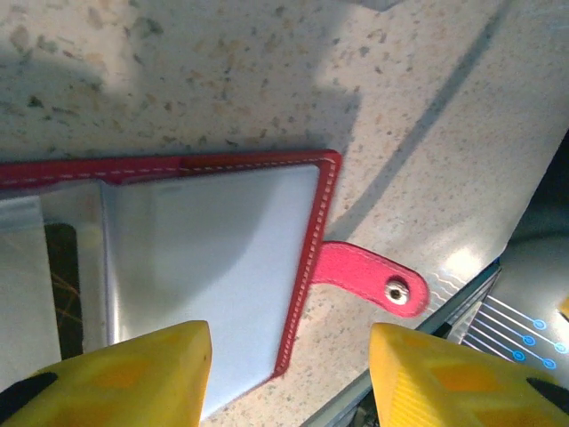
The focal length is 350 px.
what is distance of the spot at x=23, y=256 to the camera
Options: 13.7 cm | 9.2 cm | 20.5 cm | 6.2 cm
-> 6.2 cm
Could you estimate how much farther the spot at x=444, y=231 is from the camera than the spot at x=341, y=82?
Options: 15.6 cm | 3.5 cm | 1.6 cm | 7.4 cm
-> 15.6 cm
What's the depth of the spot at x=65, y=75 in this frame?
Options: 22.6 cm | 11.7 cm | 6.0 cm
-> 6.0 cm
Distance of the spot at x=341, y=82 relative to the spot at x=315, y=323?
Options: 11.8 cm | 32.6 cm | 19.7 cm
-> 11.8 cm
